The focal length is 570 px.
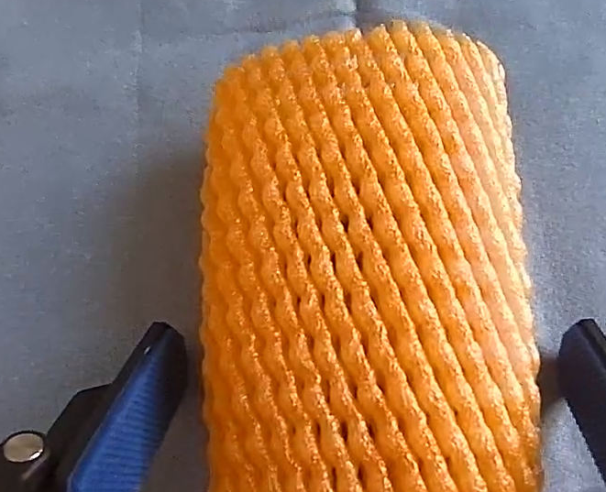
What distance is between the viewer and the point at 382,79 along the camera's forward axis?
11.0cm

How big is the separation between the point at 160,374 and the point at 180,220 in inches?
1.72

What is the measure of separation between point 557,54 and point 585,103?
18 millimetres

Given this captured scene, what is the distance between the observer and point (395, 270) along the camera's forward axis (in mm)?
96

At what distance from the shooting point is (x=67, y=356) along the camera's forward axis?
0.127 metres

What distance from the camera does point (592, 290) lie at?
118mm

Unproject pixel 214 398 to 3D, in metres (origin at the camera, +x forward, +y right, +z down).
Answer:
(0.099, -0.016, 0.028)

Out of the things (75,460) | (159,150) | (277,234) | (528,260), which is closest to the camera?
(75,460)

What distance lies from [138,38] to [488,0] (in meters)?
0.105

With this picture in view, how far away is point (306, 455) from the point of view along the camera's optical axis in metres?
0.087

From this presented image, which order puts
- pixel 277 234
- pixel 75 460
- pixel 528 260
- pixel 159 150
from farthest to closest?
1. pixel 159 150
2. pixel 528 260
3. pixel 277 234
4. pixel 75 460

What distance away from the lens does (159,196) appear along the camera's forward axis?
0.139m

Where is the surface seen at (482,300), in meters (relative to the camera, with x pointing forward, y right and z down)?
(0.094, 0.031, 0.010)

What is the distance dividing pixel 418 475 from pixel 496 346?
2.6 centimetres

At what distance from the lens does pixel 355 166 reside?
10.4 centimetres

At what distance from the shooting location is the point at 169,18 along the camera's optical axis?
0.155 m

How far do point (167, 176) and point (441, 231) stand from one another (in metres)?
0.074

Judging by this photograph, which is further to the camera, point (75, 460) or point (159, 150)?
point (159, 150)

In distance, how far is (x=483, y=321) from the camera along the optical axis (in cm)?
9.2

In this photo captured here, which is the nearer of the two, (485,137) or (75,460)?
(75,460)

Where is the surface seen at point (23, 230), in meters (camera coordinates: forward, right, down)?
(0.139, -0.076, -0.003)

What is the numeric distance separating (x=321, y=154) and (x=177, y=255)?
4.7cm

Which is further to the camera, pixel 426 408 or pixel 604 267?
pixel 604 267
